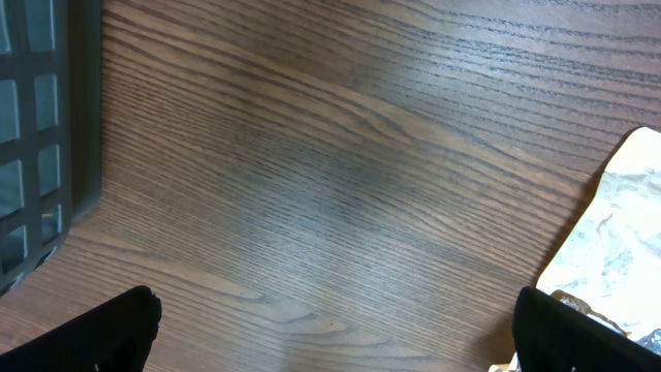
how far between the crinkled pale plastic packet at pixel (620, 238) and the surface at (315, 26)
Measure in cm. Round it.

20 cm

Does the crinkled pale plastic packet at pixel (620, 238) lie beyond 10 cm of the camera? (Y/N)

Y

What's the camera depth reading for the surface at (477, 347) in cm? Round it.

23 cm

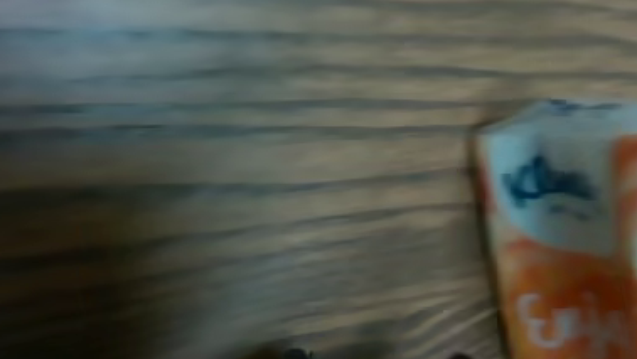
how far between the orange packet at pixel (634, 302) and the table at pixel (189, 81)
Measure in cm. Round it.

8 cm

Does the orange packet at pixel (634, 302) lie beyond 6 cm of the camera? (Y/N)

Y

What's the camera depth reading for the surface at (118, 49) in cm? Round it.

9 cm

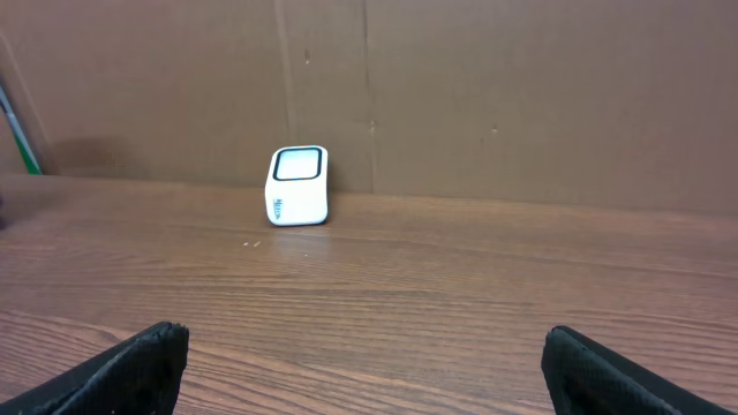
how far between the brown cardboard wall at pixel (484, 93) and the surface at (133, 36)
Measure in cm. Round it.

62 cm

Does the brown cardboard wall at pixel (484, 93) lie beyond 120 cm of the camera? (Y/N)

N

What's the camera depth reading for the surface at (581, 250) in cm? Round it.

46 cm

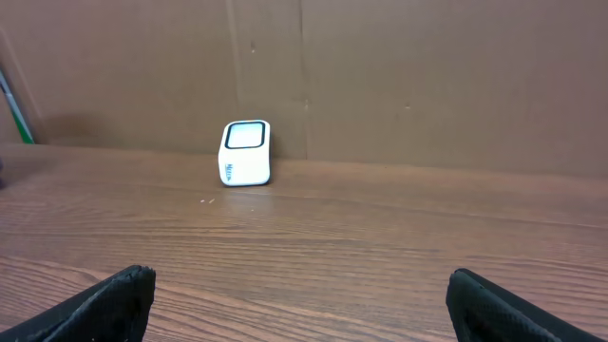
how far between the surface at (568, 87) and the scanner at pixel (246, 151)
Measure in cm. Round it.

53 cm

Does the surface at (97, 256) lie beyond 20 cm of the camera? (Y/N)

Y

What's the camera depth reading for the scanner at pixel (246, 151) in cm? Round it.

54 cm

